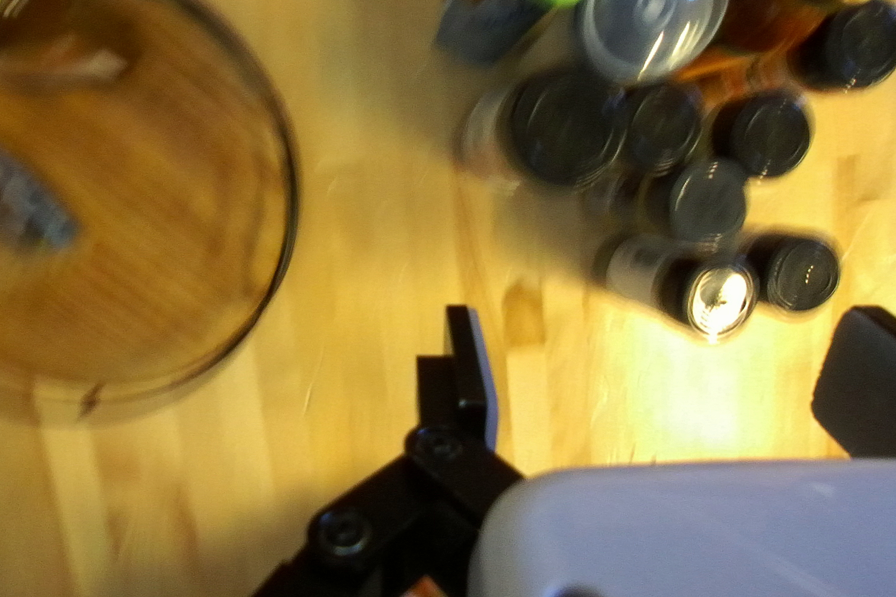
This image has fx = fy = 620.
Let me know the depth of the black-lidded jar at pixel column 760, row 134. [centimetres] ~30.7 cm.
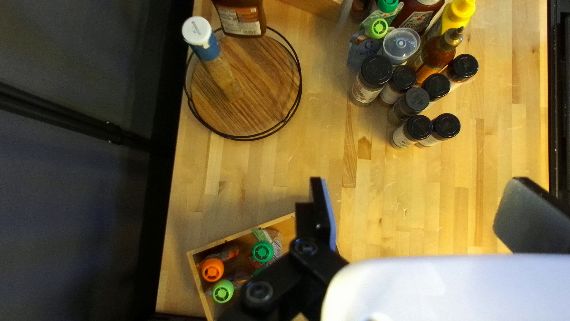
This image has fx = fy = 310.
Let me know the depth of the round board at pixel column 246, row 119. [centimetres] ~64.0 cm.
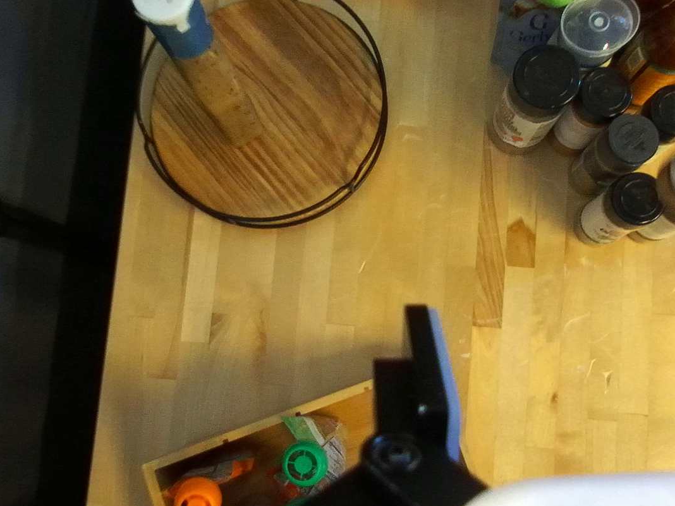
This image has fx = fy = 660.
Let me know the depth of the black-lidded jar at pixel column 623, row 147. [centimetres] ~54.0 cm.
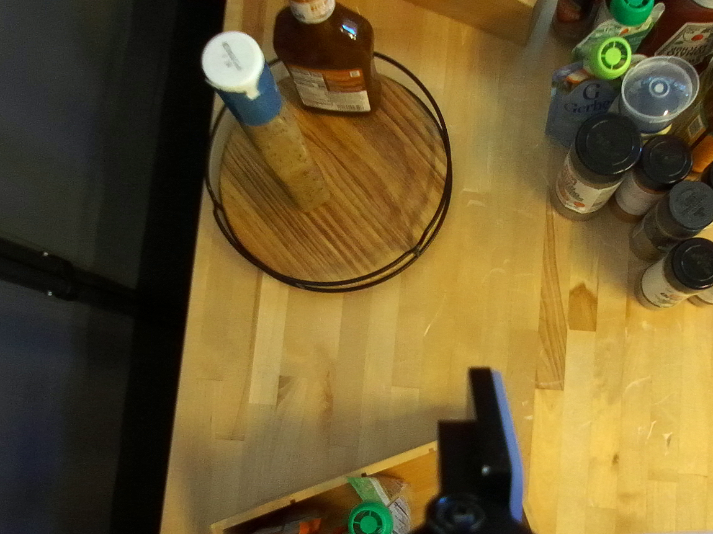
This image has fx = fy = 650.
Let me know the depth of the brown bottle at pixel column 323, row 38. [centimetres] ~52.3 cm.
